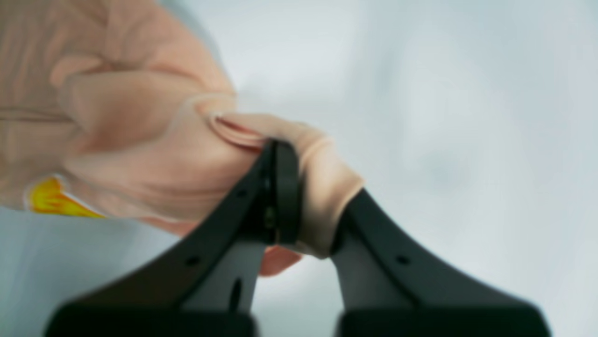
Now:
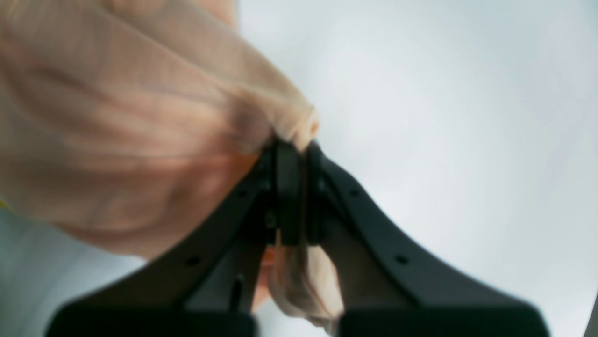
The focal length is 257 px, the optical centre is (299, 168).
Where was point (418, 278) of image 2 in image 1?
on the gripper
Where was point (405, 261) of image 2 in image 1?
on the gripper
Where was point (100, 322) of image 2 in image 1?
on the gripper
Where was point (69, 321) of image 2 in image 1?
on the gripper
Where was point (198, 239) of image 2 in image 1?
on the gripper
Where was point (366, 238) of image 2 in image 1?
on the gripper
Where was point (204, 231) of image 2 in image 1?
on the gripper
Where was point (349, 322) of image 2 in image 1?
on the gripper
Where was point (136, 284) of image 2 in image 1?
on the gripper
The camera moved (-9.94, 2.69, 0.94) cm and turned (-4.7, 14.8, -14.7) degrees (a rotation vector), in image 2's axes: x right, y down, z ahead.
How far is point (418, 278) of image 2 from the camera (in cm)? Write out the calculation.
Same point in image 1: it moves with the camera, so can't triangulate
Depth by eye ≈ 5.4 cm
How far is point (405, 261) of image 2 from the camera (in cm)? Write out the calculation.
Same point in image 1: it moves with the camera, so can't triangulate
Depth by eye ≈ 5.9 cm
